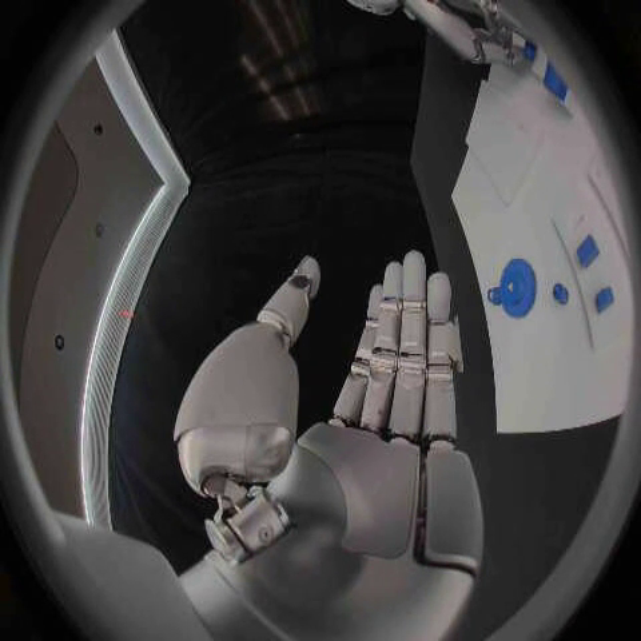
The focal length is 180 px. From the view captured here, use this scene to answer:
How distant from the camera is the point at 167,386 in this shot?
2.387ft

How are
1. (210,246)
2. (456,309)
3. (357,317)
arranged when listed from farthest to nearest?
(210,246)
(357,317)
(456,309)

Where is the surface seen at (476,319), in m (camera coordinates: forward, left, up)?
(0.274, -0.288, 0.002)

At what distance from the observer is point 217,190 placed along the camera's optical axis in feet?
3.718

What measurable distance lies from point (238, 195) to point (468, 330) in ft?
4.397

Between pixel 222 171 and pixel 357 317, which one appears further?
pixel 222 171

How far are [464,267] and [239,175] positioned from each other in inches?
57.65

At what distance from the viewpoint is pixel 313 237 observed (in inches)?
33.15

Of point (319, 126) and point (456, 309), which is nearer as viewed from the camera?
point (456, 309)

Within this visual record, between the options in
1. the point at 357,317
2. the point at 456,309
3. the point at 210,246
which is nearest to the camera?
the point at 456,309

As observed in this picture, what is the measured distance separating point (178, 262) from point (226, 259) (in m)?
0.457

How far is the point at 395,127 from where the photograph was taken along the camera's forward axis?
0.861 metres

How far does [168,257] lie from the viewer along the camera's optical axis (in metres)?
1.020

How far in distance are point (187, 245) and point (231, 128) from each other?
765 mm

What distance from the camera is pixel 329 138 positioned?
104.0cm

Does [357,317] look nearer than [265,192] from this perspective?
Yes

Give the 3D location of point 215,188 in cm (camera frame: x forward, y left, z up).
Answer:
(114.5, 83.9, 82.9)

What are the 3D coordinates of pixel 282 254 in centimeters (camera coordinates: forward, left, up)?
(83.6, 19.3, 25.5)

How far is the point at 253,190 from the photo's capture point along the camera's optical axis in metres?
1.039

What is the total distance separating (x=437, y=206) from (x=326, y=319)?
1.615ft

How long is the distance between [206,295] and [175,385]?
1.329 ft

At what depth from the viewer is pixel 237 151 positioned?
115.4 centimetres

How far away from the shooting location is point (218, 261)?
899 millimetres
